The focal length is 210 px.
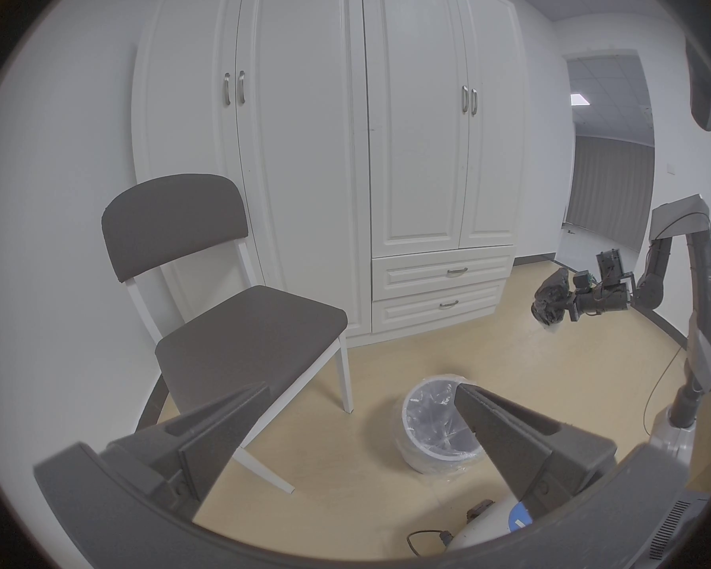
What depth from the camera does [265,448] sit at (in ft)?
1.754

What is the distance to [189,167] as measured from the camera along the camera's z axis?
1.569 ft

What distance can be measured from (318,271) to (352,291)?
161 millimetres

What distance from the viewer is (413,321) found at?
966mm

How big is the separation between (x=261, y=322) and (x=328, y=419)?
45.0 cm

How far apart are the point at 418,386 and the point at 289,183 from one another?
70.0cm

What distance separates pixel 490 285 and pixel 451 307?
264 mm

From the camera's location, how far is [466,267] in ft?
2.844

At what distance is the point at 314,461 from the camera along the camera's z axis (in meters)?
0.507

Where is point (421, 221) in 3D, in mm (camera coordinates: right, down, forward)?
(250, -241, 737)

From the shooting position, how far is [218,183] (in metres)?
0.476

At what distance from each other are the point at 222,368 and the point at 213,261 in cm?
45.1

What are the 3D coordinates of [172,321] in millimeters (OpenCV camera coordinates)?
(-871, 173, 773)

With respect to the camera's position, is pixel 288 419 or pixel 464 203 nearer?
pixel 288 419

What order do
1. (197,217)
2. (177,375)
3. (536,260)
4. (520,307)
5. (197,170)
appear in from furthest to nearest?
(536,260) → (520,307) → (197,170) → (197,217) → (177,375)

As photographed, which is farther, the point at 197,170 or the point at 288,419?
the point at 288,419

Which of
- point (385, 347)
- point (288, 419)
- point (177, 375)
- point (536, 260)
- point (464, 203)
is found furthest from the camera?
point (536, 260)

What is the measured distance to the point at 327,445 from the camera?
0.555 m

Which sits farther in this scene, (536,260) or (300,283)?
(536,260)

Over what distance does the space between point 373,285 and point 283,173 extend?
51.5 centimetres

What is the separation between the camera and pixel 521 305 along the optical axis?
3.809 ft

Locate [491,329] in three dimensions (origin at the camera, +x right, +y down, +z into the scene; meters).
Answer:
(0.750, 0.249, 0.990)

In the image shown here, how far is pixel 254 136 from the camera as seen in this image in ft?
1.615
